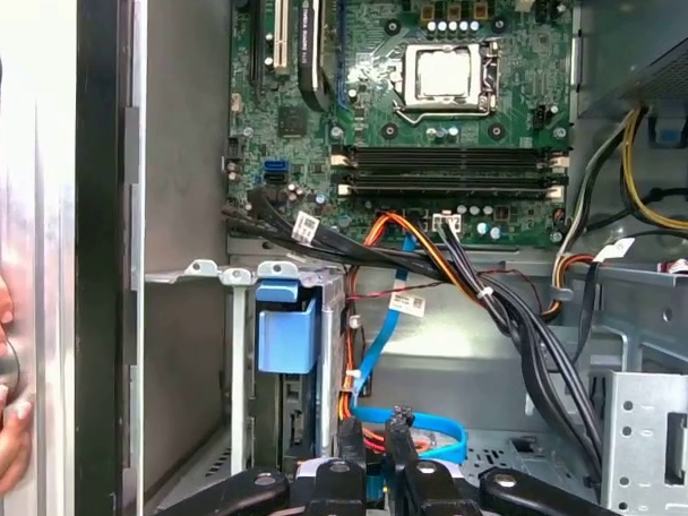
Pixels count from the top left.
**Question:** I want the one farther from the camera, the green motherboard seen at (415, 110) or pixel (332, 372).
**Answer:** The green motherboard seen at (415, 110)

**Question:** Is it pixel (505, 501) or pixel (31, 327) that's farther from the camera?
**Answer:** Pixel (31, 327)

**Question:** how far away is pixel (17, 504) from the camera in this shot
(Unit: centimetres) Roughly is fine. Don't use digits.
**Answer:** Thirty-eight centimetres

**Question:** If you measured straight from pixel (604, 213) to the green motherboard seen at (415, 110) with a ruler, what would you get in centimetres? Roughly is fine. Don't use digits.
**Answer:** Fifteen centimetres

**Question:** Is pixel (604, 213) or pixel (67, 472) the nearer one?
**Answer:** Pixel (604, 213)

